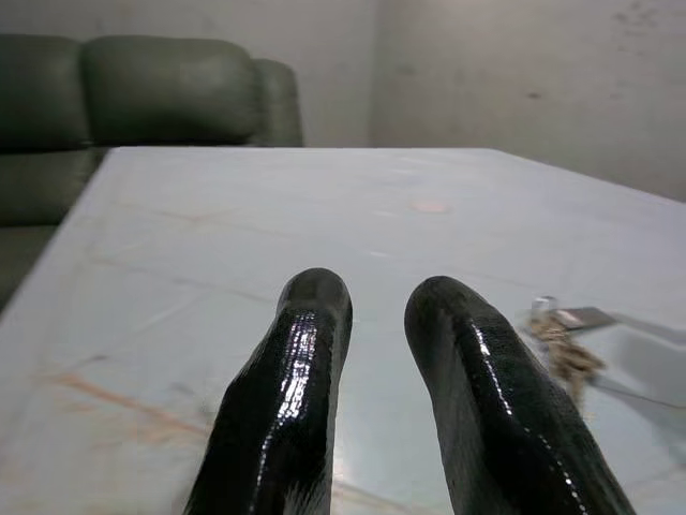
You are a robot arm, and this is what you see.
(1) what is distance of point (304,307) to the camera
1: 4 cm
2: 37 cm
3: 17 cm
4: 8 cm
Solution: 4
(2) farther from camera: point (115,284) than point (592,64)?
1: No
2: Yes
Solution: 1
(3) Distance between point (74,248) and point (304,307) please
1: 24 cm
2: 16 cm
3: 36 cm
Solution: 3
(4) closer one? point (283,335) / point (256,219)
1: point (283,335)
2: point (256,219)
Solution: 1
